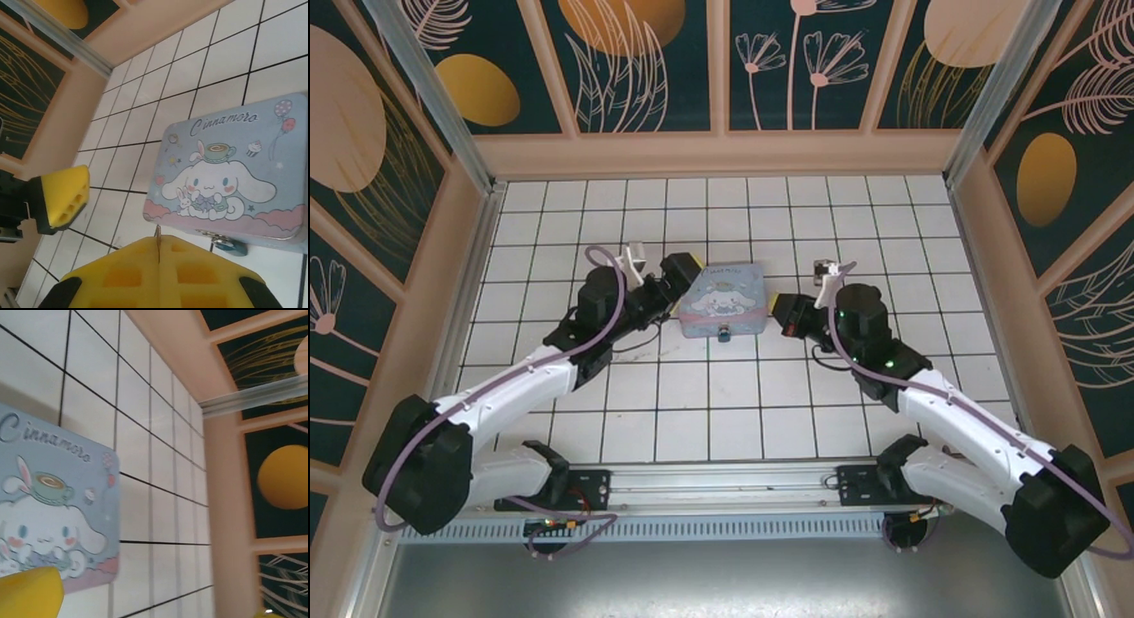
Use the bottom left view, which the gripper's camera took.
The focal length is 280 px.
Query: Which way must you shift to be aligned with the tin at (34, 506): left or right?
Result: Left.
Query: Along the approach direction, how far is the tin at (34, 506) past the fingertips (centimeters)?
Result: Roughly 9.2 cm.
